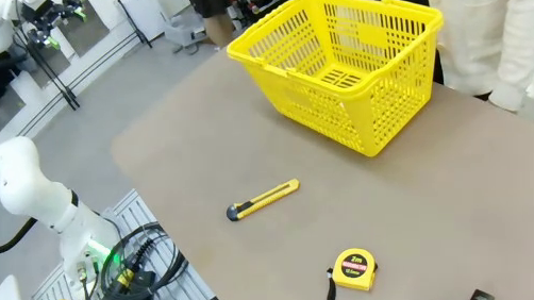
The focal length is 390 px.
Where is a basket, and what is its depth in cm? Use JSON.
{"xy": [340, 61], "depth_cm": 85.5}
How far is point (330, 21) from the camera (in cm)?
78.7
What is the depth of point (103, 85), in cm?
367.0
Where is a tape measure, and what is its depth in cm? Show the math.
Location: (354, 268)
Edges: (330, 283), (375, 261)
Apparent span = √((375 − 330)² + (283 − 261)²) = 50 px
True span ≈ 7.4 cm
Depth = focal length × true span / apparent span = 390 × 7.4 / 50 = 57.7 cm
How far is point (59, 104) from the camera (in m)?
3.737
